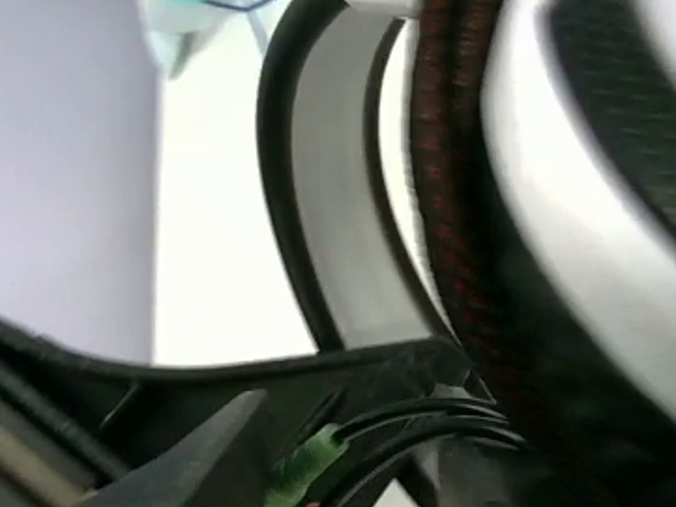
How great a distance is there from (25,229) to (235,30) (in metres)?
0.267

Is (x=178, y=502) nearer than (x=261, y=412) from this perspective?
Yes

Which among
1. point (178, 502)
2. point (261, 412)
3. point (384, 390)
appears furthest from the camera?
point (384, 390)

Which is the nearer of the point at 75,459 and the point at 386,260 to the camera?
the point at 75,459

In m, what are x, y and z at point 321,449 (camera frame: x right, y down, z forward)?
(-0.004, 0.045, 0.168)

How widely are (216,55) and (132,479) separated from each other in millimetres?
471

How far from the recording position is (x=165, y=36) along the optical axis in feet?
1.811

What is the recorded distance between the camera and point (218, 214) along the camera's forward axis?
20.32 inches

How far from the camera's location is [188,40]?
0.559 m

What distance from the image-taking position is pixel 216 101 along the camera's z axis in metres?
0.530

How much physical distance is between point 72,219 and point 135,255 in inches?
2.43

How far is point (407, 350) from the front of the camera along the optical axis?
0.193 meters

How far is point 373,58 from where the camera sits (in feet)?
0.509

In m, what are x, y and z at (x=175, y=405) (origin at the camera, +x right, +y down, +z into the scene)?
(-0.040, 0.037, 0.180)

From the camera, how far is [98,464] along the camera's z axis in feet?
0.543

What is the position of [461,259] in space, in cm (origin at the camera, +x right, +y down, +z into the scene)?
(1.4, 0.1, 8.3)

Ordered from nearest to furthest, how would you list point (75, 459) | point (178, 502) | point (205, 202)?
point (178, 502) < point (75, 459) < point (205, 202)

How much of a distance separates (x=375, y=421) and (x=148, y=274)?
0.537 metres

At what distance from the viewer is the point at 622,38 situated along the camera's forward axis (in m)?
0.068

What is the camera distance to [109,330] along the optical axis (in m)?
0.662

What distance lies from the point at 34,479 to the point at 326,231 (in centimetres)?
8.9

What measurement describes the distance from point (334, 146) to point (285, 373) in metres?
0.057
